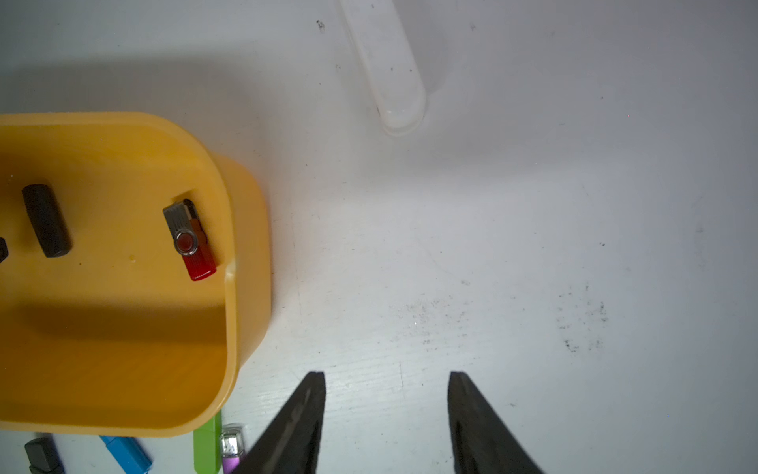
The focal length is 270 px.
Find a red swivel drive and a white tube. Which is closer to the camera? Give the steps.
Red swivel drive: at (189, 237), depth ≈ 18.9 cm
White tube: at (385, 69), depth ≈ 15.0 cm
Comparison: 15.0 < 18.9
Answer: white tube
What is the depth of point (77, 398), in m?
0.168
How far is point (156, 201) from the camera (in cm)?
19.9
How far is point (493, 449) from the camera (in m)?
0.061
